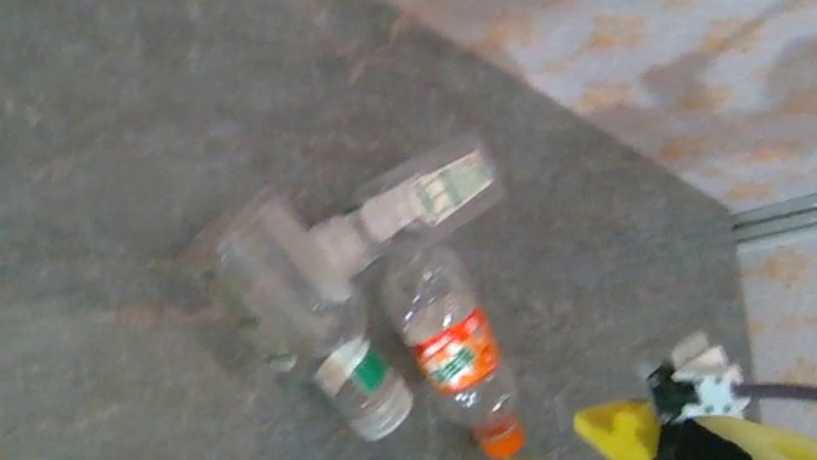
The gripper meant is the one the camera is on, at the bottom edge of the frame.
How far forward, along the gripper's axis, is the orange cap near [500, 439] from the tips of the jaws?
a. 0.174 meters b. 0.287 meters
b
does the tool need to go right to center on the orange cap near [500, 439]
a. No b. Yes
b
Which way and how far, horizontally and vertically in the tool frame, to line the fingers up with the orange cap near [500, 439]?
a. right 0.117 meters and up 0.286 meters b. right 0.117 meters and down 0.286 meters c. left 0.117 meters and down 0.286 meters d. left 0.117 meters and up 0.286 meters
b
